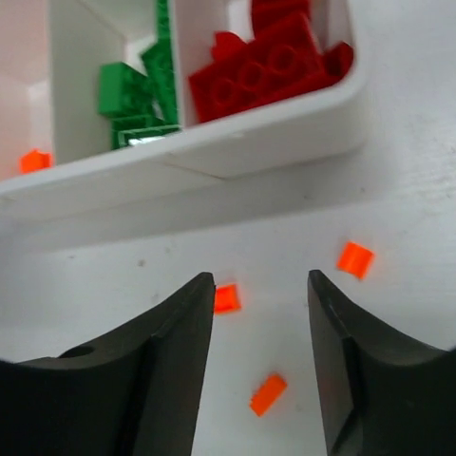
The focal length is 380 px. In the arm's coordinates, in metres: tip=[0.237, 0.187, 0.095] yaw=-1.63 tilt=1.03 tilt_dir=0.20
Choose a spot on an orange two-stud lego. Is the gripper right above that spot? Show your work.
Orange two-stud lego: pixel (226, 296)
Going straight down, the gripper lands at: (316, 276)
Offset right in the picture ≈ -0.055 m
Offset up in the picture ≈ -0.011 m
Picture right, in the arm's axes = (cos(yaw), sin(yaw)) = (cos(-1.63), sin(-1.63)) = (-0.059, -0.998)
Picture up, in the arm's axes = (-sin(yaw), cos(yaw)) = (0.998, -0.059)
Move = offset right * picture right + offset up * picture up = -0.055 * (-0.059, -0.998) + (-0.011) * (0.998, -0.059) = (-0.008, 0.056) m
Target = tip + move = (0.237, 0.187) + (-0.008, 0.056) = (0.229, 0.243) m
Distance to move = sqrt((-0.008)^2 + 0.056^2) = 0.057 m
Lined up (within 0.02 m)? 0.057 >= 0.02, so no
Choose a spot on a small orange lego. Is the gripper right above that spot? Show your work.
Small orange lego: pixel (357, 258)
Going straight down, the gripper lands at: (316, 276)
Offset right in the picture ≈ 0.024 m
Offset up in the picture ≈ 0.009 m
Picture right, in the arm's axes = (cos(yaw), sin(yaw)) = (cos(-1.63), sin(-1.63)) = (-0.059, -0.998)
Picture up, in the arm's axes = (-sin(yaw), cos(yaw)) = (0.998, -0.059)
Move = offset right * picture right + offset up * picture up = 0.024 * (-0.059, -0.998) + 0.009 * (0.998, -0.059) = (0.008, -0.024) m
Target = tip + move = (0.237, 0.187) + (0.008, -0.024) = (0.245, 0.163) m
Distance to move = sqrt(0.008^2 + (-0.024)^2) = 0.025 m
Lined up (within 0.02 m)? 0.025 >= 0.02, so no
